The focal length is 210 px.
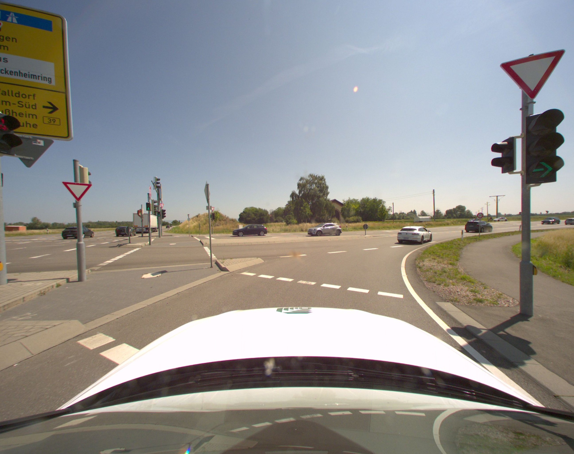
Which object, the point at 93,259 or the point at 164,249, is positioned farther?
the point at 164,249

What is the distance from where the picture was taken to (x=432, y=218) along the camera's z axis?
238 feet

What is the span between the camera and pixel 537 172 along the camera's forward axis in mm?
3608

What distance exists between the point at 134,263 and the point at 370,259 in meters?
10.1

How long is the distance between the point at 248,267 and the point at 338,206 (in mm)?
67306

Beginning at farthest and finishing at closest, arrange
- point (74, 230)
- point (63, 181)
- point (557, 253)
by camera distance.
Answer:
1. point (74, 230)
2. point (557, 253)
3. point (63, 181)

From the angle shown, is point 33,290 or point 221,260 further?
point 221,260

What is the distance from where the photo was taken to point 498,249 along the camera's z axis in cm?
1534

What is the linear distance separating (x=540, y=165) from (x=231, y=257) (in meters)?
10.2

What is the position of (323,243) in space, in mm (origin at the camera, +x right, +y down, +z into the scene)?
(2533, 1422, 16944)

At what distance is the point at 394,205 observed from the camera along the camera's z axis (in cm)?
6090

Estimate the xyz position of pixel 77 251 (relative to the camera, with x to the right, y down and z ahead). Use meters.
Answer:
(-12.55, 1.52, 12.64)

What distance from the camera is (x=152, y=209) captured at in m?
16.4

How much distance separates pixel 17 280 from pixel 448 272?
1230 centimetres

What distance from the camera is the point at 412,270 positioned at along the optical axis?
298 inches

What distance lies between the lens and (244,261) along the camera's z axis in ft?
27.1

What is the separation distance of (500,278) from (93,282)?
12.3m

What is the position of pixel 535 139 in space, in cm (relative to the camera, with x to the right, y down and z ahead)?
(402, -140, 353)

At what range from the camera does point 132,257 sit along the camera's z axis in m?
10.4

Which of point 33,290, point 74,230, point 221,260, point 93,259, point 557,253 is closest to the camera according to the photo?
point 33,290

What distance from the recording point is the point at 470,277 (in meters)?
6.88

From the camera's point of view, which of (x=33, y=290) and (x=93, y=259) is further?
(x=93, y=259)

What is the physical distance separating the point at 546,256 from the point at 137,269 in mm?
20008
